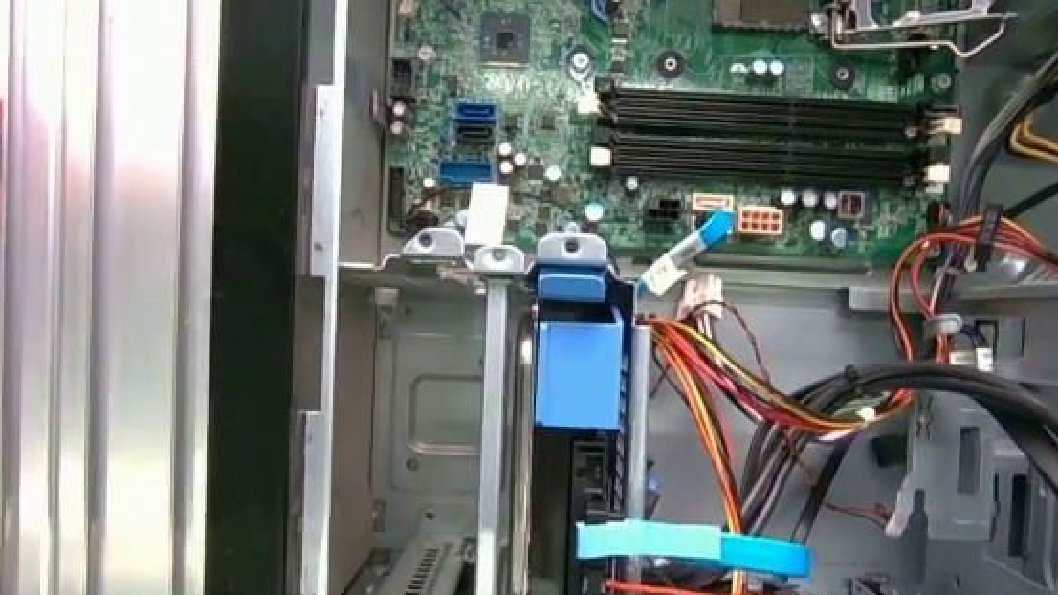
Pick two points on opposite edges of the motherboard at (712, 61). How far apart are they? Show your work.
Actual span ≈ 24.8 cm
Opposite edges: (391, 50), (955, 71)
Span in the image = √((955 - 391)² + (71 - 50)²) = 564 px
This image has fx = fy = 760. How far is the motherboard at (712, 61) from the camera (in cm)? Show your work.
Distance = focal length × actual span / span in the image = 760 × 24.8 / 564 = 33.4 cm
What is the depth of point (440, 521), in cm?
34.6
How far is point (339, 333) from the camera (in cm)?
28.0
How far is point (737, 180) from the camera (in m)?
0.329
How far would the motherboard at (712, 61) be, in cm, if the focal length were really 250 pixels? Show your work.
Distance = focal length × actual span / span in the image = 250 × 24.8 / 564 = 11.0 cm
